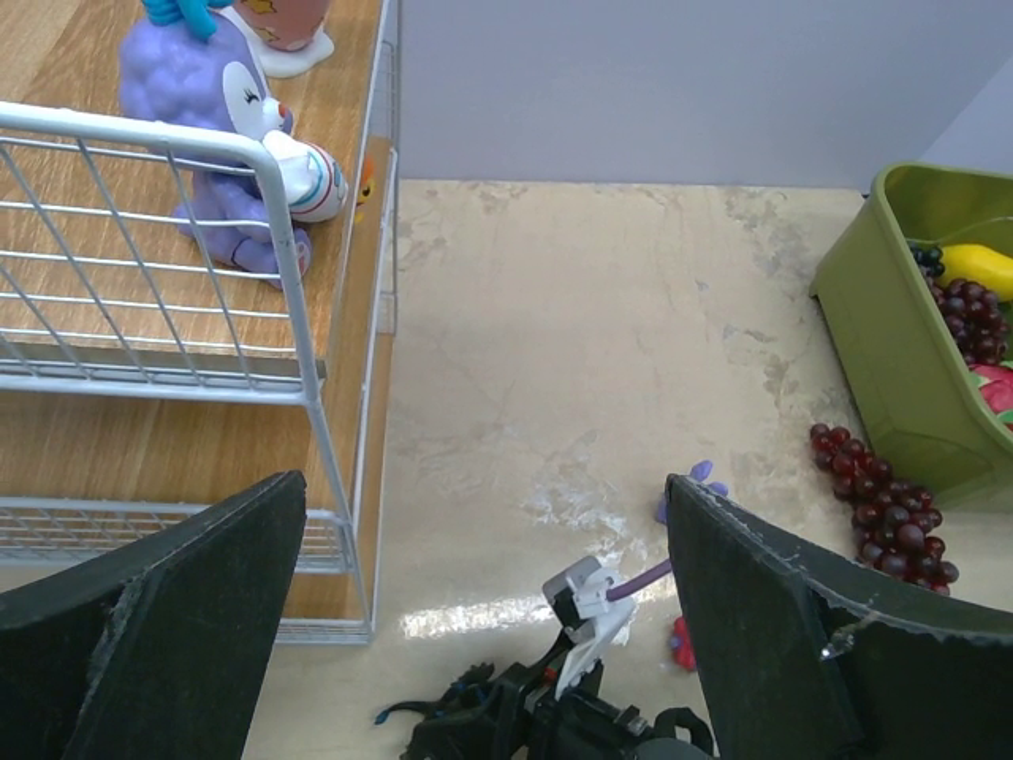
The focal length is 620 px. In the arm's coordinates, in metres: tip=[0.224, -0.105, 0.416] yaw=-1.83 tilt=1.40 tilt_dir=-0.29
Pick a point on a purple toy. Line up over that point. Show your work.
Purple toy: pixel (184, 79)
Spot straight below the gripper: (414, 679)
Error right in the image ≈ -0.067 m
Error up in the image ≈ 0.055 m
Image right, in the arm's axes = (cos(yaw), sin(yaw)) = (cos(-1.83), sin(-1.83)) = (-0.256, -0.967)
Image up, in the arm's axes = (-sin(yaw), cos(yaw)) = (0.967, -0.256)
Move = error right · image right + error up · image up = -0.067 · (-0.256, -0.967) + 0.055 · (0.967, -0.256) = (0.070, 0.051) m
New position = tip + move = (0.224, -0.105) + (0.070, 0.051) = (0.294, -0.054) m
Length of the move = √(0.070² + 0.051²) = 0.087 m
Lined up before moving (within 0.02 m)? 0.087 ≥ 0.02, so no
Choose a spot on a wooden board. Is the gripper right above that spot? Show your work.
Wooden board: pixel (65, 67)
Spot straight below the gripper: (414, 679)
Error right in the image ≈ -0.131 m
Error up in the image ≈ 0.121 m
Image right, in the arm's axes = (cos(yaw), sin(yaw)) = (cos(-1.83), sin(-1.83)) = (-0.256, -0.967)
Image up, in the arm's axes = (-sin(yaw), cos(yaw)) = (0.967, -0.256)
Move = error right · image right + error up · image up = -0.131 · (-0.256, -0.967) + 0.121 · (0.967, -0.256) = (0.151, 0.096) m
New position = tip + move = (0.224, -0.105) + (0.151, 0.096) = (0.375, -0.009) m
Length of the move = √(0.151² + 0.096²) = 0.179 m
Lined up (within 0.02 m)? 0.179 ≥ 0.02, so no
